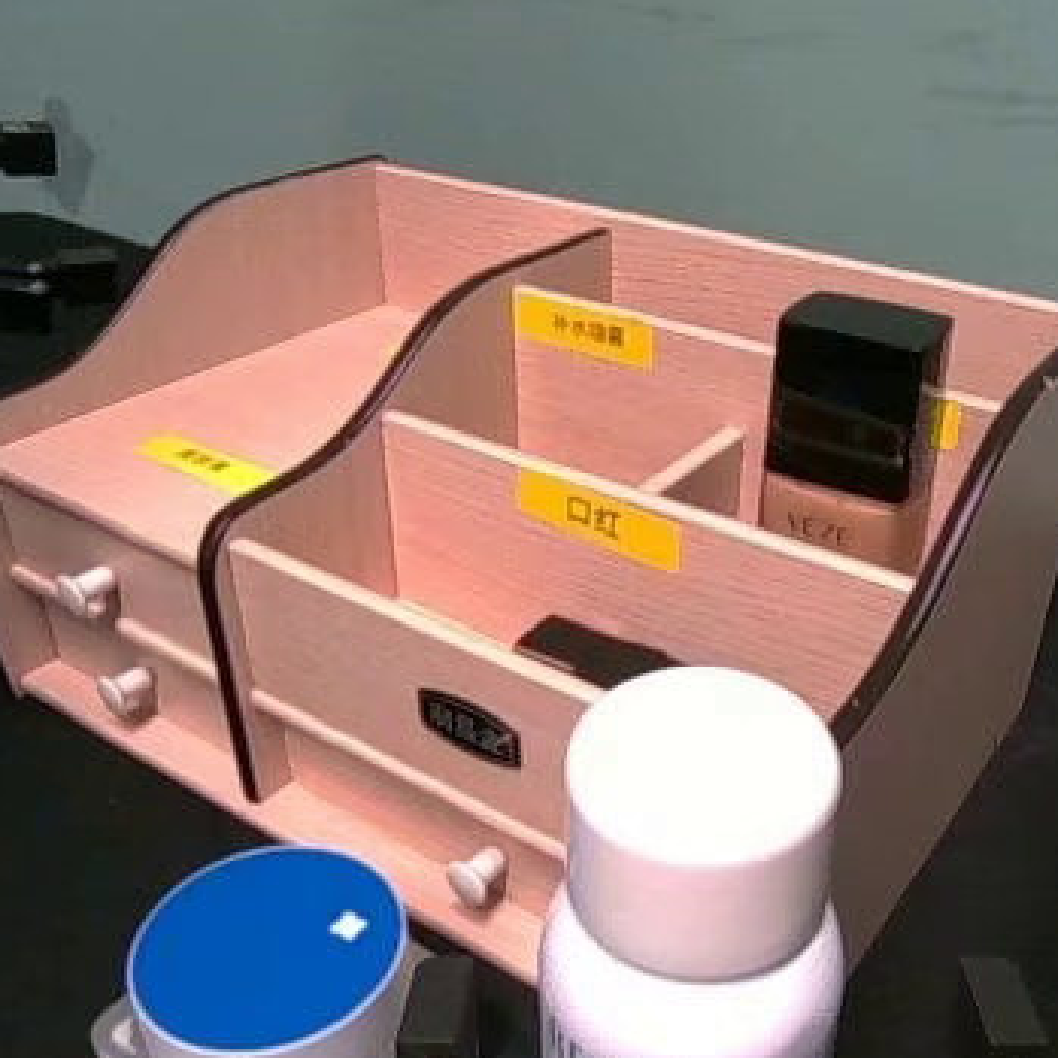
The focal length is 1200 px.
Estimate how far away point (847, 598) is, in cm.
26.8
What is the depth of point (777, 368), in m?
0.285
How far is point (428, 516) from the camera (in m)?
0.334
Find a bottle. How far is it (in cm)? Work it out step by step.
Pixel: (859, 362)
Opposite edges: (767, 420), (933, 439)
Apparent span = sqrt((933 - 767)^2 + (439 - 420)^2) = 167 px
Actual span ≈ 4.0 cm
Distance = focal length * actual span / apparent span = 1200 * 4.0 / 167 = 28.7 cm
